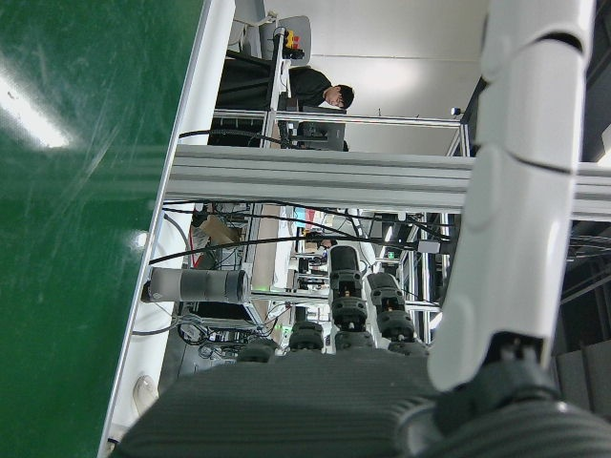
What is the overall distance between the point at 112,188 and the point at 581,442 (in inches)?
10.11

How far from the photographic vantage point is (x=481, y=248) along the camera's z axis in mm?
91

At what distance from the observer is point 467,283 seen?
91mm

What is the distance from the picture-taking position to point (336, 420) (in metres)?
0.101

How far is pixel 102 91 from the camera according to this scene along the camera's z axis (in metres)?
0.250

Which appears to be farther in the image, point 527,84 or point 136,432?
point 527,84

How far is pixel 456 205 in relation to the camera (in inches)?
19.97

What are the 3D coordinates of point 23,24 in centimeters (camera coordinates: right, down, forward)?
(-11.9, -8.7, 18.4)

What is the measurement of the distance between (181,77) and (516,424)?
0.371 metres

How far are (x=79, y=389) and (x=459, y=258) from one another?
23.0cm

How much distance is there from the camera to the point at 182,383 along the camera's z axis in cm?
10.9

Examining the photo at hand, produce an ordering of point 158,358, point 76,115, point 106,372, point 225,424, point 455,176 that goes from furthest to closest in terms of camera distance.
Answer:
point 158,358 → point 455,176 → point 106,372 → point 76,115 → point 225,424

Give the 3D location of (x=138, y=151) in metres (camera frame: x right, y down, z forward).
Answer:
(-0.114, -0.055, 0.300)

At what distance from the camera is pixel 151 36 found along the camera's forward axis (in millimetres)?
309

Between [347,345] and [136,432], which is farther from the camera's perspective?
[347,345]

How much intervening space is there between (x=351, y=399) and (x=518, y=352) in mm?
36

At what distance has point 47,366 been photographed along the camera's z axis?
0.213m

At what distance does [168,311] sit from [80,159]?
3.110ft

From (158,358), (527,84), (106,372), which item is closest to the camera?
(527,84)

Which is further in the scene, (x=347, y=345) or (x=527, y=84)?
(x=347, y=345)

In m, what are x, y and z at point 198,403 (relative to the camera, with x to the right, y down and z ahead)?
(-0.025, 0.040, 0.103)

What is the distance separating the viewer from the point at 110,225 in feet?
0.875

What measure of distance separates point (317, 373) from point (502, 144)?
82mm
